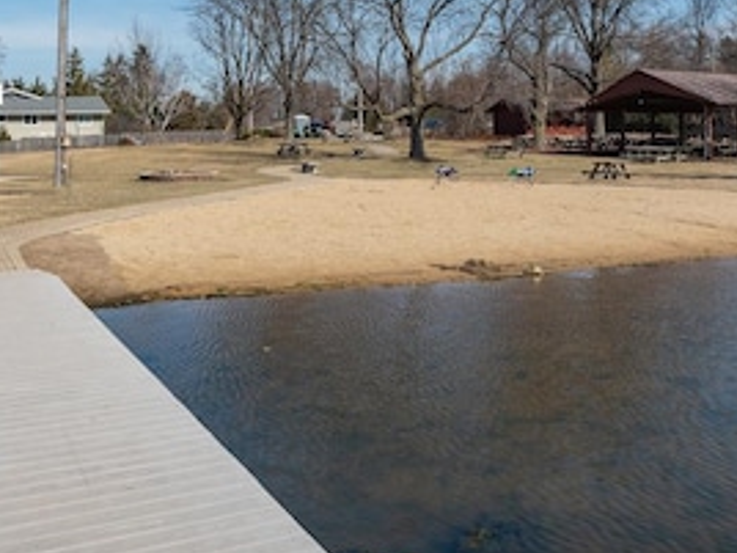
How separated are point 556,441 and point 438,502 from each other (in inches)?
67.0

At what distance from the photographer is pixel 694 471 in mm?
7440

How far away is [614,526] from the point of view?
6439 mm

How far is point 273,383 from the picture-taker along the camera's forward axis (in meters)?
9.52

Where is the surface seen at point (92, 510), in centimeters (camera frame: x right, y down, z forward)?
(-151, 125, 512)

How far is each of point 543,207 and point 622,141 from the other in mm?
24986

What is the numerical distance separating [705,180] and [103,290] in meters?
25.8

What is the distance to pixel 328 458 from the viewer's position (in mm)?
7473

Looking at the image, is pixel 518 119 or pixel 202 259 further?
pixel 518 119

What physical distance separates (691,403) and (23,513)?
6.43 m

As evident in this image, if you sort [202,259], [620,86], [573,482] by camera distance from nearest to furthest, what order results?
[573,482], [202,259], [620,86]

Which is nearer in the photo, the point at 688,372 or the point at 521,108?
the point at 688,372

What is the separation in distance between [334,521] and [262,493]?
95 centimetres

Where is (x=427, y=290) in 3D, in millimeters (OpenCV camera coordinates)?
(913, 179, 14910)

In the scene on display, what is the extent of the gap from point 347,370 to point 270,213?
12.3 metres

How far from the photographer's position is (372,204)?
24.6 m

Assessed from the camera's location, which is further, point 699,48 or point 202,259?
point 699,48

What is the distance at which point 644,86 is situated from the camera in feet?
152

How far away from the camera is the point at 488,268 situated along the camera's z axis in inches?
655

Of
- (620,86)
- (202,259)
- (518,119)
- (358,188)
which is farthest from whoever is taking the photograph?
(518,119)

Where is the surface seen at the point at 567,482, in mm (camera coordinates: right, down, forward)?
(1441, 1478, 7143)

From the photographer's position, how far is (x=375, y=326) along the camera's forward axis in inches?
484

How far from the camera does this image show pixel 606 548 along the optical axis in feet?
20.1
